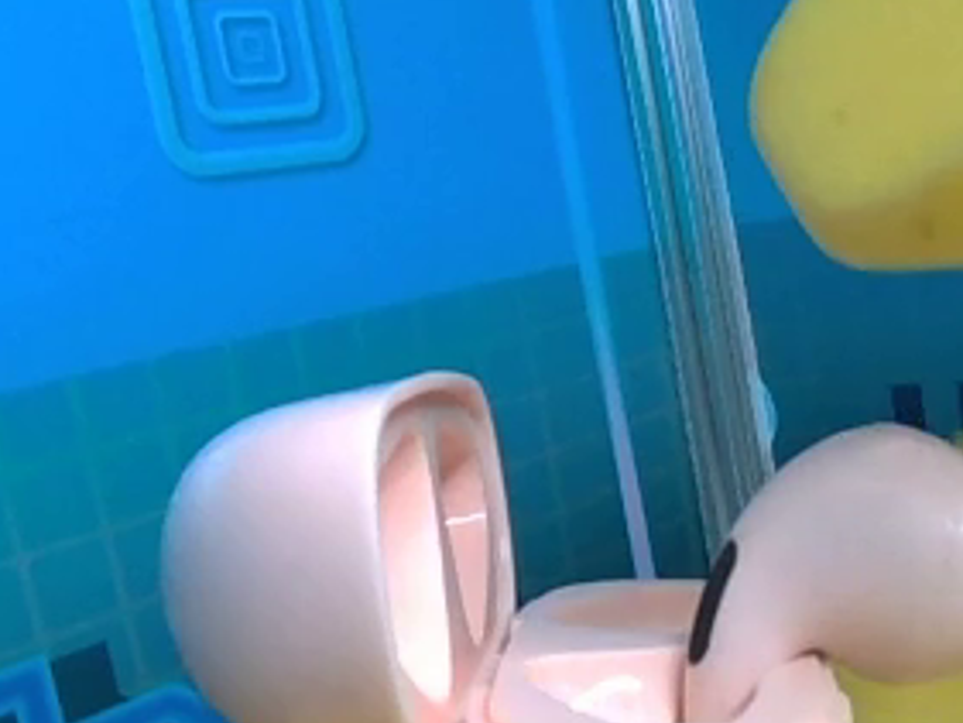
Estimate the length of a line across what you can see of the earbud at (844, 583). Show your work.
Actual size ≈ 1.3 cm
Edges: (816, 448), (863, 676)
Size in pixels = √((863 − 816)² + (676 − 448)²) = 233 px
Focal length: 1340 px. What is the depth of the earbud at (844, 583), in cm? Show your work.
Depth = focal length × actual size / size in pixels = 1340 × 1.3 / 233 = 7.5 cm
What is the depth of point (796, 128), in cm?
6.9
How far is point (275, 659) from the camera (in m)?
0.067
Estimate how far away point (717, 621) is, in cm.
7.4
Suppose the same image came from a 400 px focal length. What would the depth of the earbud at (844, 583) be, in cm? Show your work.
Depth = focal length × actual size / size in pixels = 400 × 1.3 / 233 = 2.2 cm
